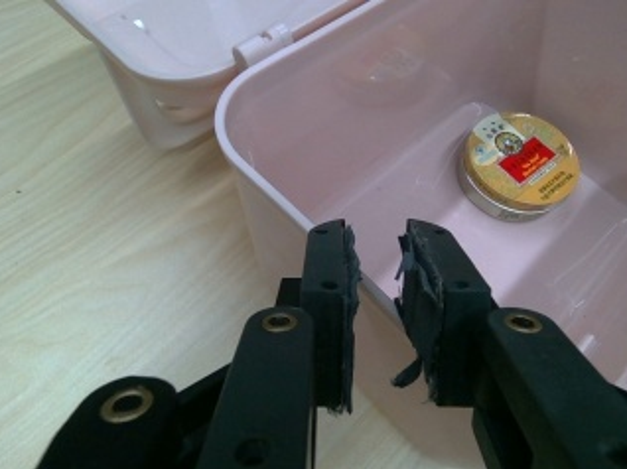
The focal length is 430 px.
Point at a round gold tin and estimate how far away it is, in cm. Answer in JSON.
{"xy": [519, 162], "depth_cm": 25.7}
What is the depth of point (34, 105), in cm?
28.2
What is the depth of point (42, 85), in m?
0.289
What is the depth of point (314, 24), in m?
0.154
